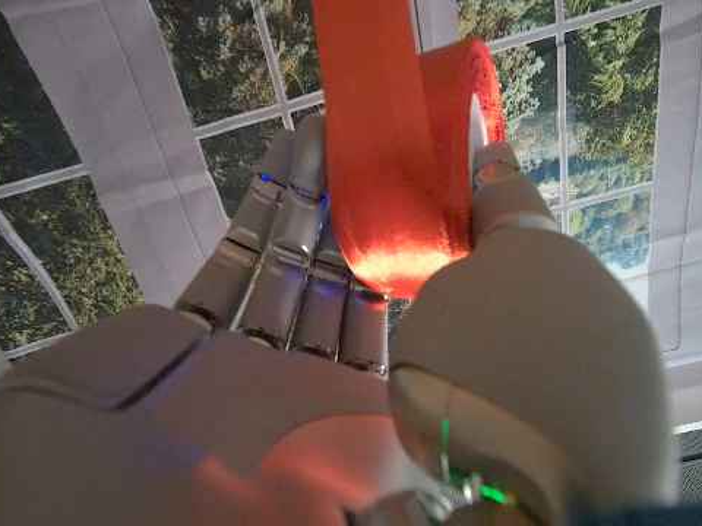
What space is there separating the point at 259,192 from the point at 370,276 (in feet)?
0.15

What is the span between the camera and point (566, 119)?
1.334 feet

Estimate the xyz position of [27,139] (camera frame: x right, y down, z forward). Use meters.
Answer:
(-0.398, -0.140, 0.419)

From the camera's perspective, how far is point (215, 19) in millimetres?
381

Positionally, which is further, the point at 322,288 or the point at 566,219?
the point at 566,219

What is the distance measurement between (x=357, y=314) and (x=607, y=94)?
47.1 cm

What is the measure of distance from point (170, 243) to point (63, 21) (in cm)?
24.8

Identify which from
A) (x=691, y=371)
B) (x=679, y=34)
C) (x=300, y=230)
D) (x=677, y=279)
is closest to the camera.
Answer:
(x=300, y=230)

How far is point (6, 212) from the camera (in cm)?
44.1

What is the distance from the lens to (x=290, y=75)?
1.290ft

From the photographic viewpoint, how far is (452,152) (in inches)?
3.56

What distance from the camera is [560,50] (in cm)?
38.3

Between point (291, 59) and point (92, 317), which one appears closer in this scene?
point (291, 59)

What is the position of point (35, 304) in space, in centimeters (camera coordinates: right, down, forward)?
(-45.8, 5.7, 48.8)

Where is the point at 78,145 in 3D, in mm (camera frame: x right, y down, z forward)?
(-341, -136, 424)

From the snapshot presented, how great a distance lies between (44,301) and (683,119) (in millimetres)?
899

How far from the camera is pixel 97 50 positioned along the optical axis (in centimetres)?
39.2

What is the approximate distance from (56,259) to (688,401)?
101.9cm

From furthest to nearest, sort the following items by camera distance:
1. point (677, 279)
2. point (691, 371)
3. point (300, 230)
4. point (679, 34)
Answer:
point (691, 371), point (677, 279), point (679, 34), point (300, 230)

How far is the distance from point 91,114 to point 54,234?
0.540 ft

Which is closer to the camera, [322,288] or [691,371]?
[322,288]

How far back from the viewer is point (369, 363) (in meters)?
0.11

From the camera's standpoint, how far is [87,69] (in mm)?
398
